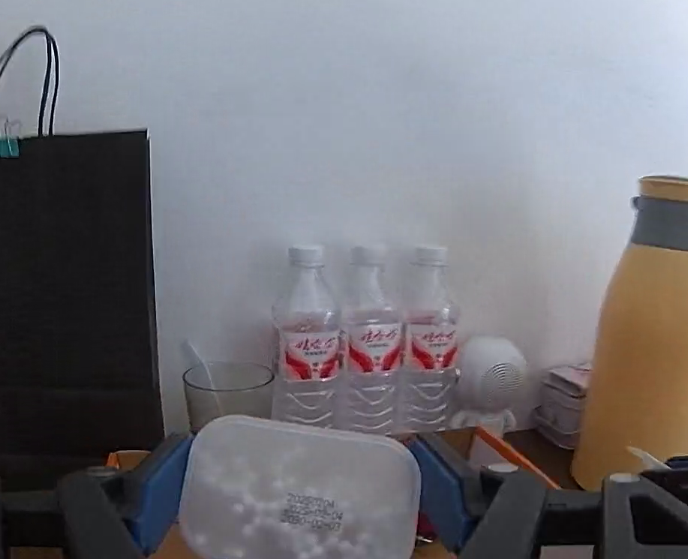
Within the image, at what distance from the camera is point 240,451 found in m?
0.13

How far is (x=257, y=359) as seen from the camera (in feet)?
1.85

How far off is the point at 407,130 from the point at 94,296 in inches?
13.73

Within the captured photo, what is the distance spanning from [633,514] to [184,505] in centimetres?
10.0

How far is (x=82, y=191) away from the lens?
15.30 inches

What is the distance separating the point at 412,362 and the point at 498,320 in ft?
0.47

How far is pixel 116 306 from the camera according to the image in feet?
1.33

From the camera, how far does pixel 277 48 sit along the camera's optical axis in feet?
1.70

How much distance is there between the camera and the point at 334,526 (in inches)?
4.97

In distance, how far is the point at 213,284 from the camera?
54.0 centimetres

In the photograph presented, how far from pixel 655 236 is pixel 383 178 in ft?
0.91

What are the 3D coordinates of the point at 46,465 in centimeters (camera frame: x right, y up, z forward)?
(-25.0, -15.6, 40.8)

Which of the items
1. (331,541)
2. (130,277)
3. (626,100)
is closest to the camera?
(331,541)

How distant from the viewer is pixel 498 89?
0.59 metres

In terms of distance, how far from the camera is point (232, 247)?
53.9 centimetres

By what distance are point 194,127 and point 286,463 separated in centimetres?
44.3

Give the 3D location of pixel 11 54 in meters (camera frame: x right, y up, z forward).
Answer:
(-0.311, 0.220, 0.435)

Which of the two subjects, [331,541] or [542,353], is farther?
[542,353]

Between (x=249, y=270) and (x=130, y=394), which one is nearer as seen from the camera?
(x=130, y=394)

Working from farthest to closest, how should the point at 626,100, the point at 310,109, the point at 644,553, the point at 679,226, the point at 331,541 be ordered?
the point at 626,100 → the point at 310,109 → the point at 679,226 → the point at 331,541 → the point at 644,553

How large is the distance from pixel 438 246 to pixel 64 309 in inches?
14.96

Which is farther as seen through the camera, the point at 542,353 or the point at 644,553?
the point at 542,353

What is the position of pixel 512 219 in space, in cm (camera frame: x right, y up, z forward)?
(19.3, 6.9, 61.8)
